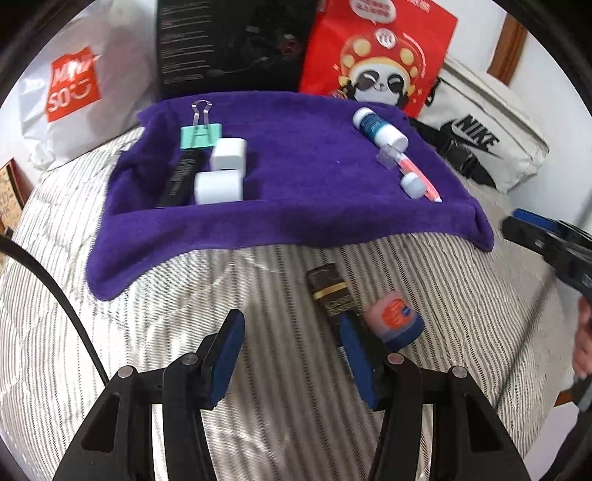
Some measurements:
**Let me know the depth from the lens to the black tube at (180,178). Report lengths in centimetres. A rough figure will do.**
16

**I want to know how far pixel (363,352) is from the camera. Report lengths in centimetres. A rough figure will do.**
8

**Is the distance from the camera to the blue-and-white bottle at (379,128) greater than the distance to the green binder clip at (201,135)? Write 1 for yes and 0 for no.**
1

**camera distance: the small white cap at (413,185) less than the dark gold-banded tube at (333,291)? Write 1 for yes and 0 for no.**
0

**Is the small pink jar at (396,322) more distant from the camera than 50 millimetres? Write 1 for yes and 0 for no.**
1

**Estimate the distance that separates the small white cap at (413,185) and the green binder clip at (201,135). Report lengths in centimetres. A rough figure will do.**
22

